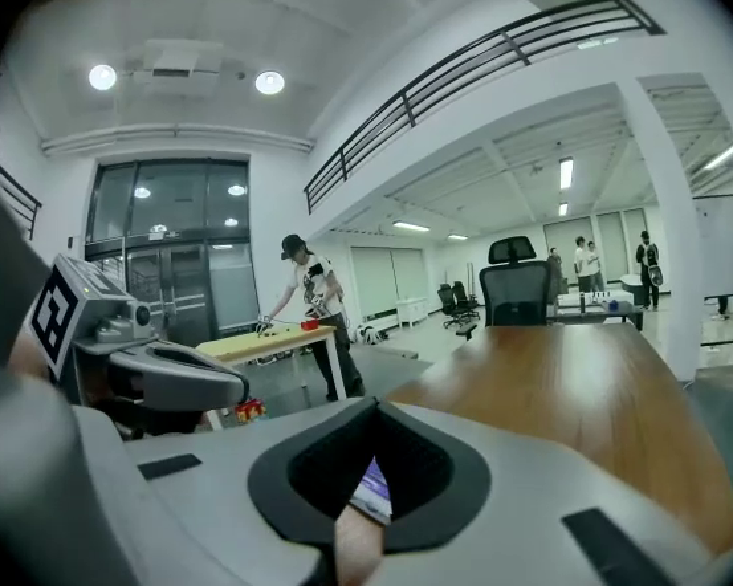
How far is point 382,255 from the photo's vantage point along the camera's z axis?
6147mm

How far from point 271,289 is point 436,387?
4284mm

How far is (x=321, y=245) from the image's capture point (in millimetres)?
4842

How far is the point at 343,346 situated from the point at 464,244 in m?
5.762

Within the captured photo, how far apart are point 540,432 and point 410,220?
490.1 centimetres

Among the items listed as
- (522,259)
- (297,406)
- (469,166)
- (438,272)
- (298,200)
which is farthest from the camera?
(438,272)

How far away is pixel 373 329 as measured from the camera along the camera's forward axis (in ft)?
16.059

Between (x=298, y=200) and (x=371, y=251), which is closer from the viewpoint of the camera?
(x=298, y=200)

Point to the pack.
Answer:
(375, 487)

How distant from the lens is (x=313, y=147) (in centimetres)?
426.6

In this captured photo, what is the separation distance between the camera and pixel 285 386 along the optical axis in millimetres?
2505

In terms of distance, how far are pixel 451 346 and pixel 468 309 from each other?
6.852 feet

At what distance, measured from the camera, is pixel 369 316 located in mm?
5766

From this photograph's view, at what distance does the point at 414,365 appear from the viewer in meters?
2.708

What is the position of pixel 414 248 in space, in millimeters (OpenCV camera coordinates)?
(1669, -1581, 6877)

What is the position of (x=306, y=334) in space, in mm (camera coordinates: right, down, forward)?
(-435, 300, 1412)

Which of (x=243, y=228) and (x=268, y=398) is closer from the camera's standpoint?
(x=268, y=398)

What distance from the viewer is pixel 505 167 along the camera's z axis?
91.28 inches
